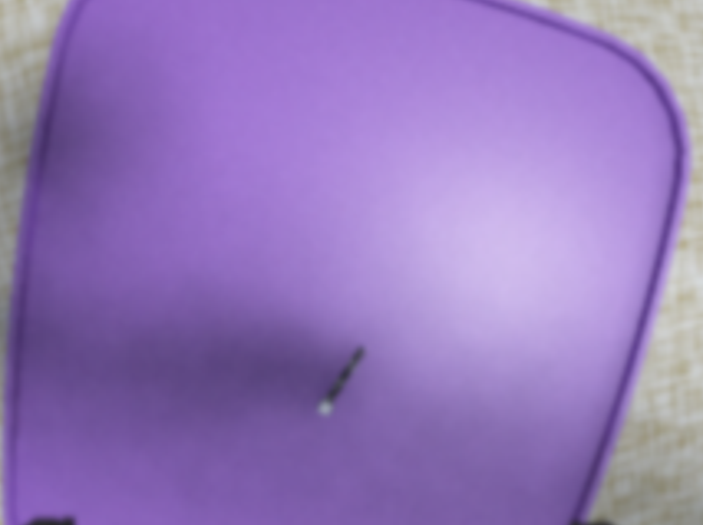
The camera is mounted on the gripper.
Q1. Guess how far the bolt @ (341, 381) is from the lens.
A1. 221 millimetres.

Q2. How far do you reckon point (341, 269) is from point (24, 440)?
A2. 144 millimetres.

Q3. Is point (331, 252) less than 100 millimetres out from the lens? Answer yes or no.
A3. No.

